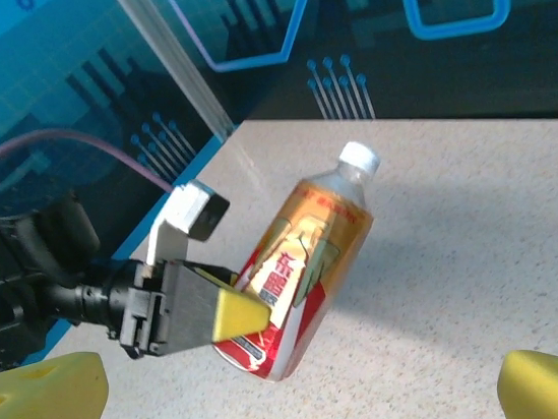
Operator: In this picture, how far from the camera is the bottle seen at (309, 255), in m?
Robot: 0.274 m
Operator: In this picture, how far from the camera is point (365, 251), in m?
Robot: 0.551 m
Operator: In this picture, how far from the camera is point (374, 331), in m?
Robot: 0.464 m
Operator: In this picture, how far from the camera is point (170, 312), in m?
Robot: 0.272 m
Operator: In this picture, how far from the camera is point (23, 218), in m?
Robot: 0.267 m
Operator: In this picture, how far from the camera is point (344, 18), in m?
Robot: 0.632 m
